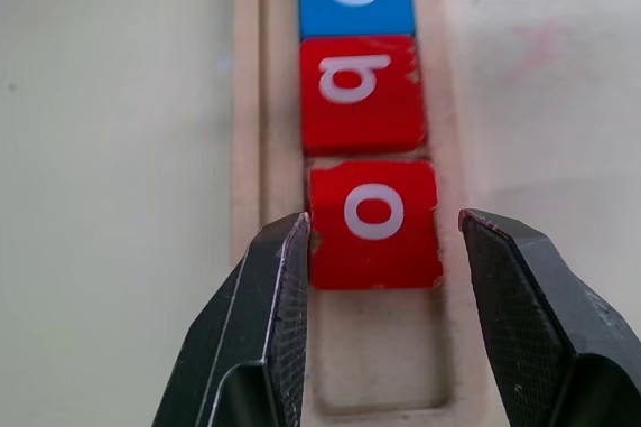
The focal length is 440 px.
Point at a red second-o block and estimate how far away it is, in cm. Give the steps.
Pixel: (372, 206)
Edges: (376, 160), (376, 287)
Span in the image = 287 − 160 = 127 px
Actual span ≈ 3.0 cm
Distance = focal length × actual span ÷ span in the image = 440 × 3.0 ÷ 127 = 10.4 cm
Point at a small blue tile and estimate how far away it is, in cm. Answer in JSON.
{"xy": [365, 9], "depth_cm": 11.9}
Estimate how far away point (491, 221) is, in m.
0.08
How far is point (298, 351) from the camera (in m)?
0.07
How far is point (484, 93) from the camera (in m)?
0.12
